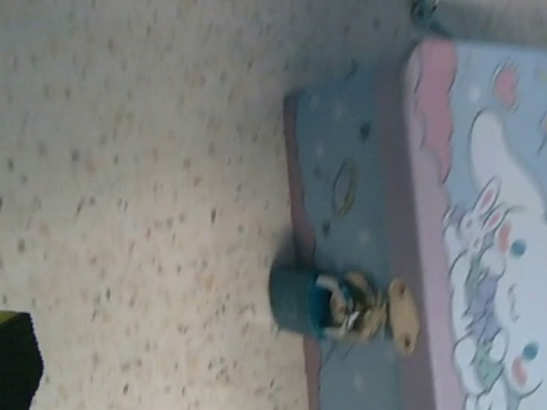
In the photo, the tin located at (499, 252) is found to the right of the gripper.
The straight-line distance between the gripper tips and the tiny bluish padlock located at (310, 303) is 5 in.
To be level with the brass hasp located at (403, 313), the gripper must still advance 3 in.
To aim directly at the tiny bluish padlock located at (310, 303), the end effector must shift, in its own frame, down.
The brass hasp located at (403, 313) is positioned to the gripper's right.
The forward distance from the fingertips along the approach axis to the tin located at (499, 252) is 3 in.
